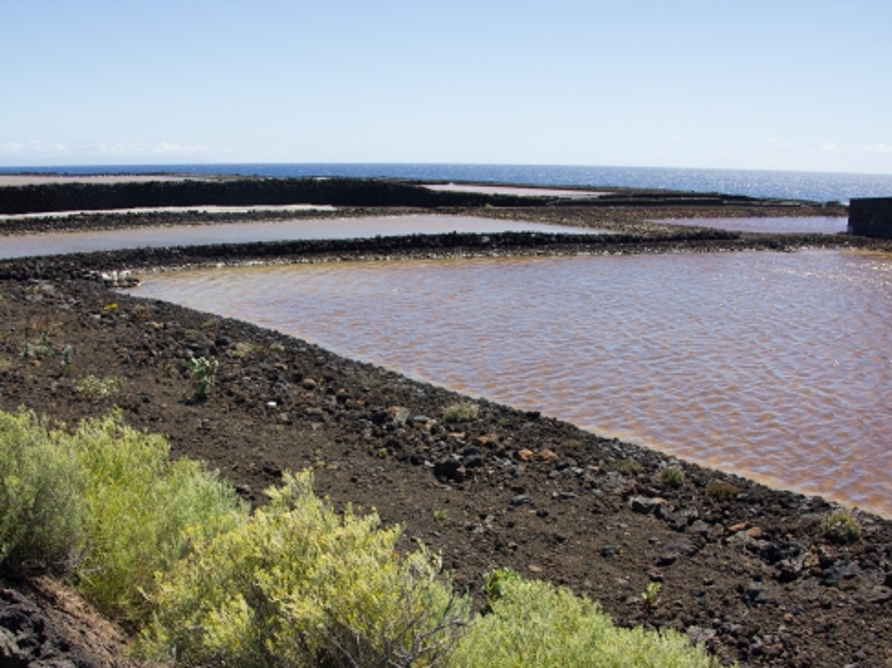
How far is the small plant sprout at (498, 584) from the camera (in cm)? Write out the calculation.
Endpoints: (515, 570), (485, 605)
Actual span ≈ 26.0 cm
Apparent span = √((515 − 485)² + (605 − 570)²) = 46 px
Focal length ≈ 870 px
Depth = focal length × actual span ÷ apparent span = 870 × 26.0 ÷ 46 = 491.7 cm
